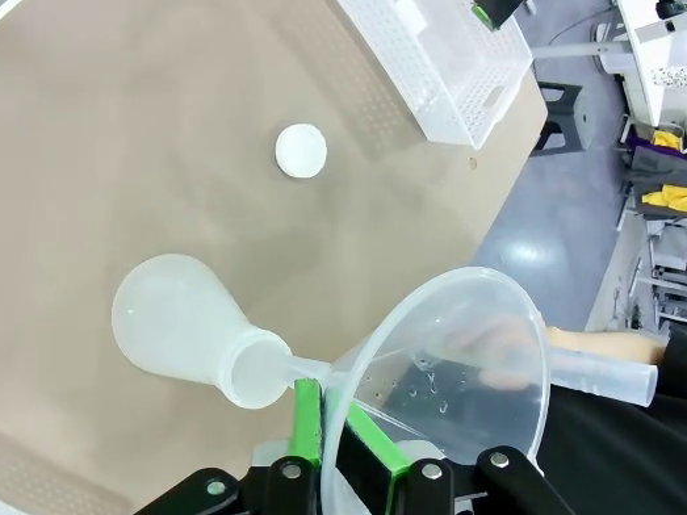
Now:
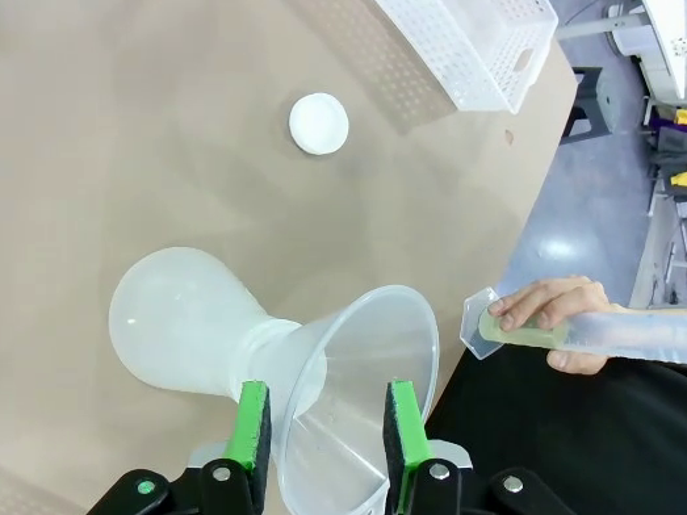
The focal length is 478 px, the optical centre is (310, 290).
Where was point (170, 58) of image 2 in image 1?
[176, 86]
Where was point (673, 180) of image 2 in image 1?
[644, 198]
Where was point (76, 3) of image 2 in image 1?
[96, 29]
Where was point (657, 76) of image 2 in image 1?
[638, 97]
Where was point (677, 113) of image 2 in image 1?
[654, 134]
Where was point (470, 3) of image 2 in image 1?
[452, 38]
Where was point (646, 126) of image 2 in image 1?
[623, 144]
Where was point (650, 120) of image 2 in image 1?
[627, 138]
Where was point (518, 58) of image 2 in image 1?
[489, 94]
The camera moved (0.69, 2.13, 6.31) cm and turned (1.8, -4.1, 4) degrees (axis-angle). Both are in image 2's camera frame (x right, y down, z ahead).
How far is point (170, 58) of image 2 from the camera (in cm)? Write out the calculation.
In image 1: (176, 86)
Lens distortion: too large to triangulate
Depth by eye ≈ 32.4 cm
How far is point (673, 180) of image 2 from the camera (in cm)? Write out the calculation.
In image 1: (644, 198)
Lens distortion: too large to triangulate
Depth by eye ≈ 289.2 cm
